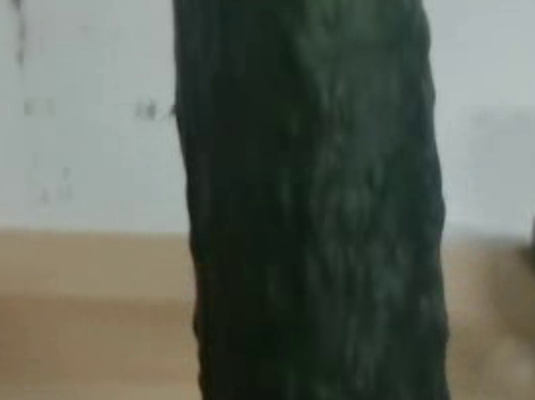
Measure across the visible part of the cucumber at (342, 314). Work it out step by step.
Real span: about 2.9 cm
Edge pixels: (196, 327), (443, 306)
Apparent span = sqrt((443 - 196)^2 + (327 - 306)^2) = 248 px
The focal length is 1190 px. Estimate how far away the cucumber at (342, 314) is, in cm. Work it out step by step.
Distance from the camera = focal length * real span / apparent span = 1190 * 2.9 / 248 = 13.9 cm
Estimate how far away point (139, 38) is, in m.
0.36
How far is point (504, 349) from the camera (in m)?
0.32
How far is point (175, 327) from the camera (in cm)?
32.9
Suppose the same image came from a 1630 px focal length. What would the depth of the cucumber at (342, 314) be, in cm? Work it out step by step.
Distance from the camera = focal length * real span / apparent span = 1630 * 2.9 / 248 = 19.1 cm
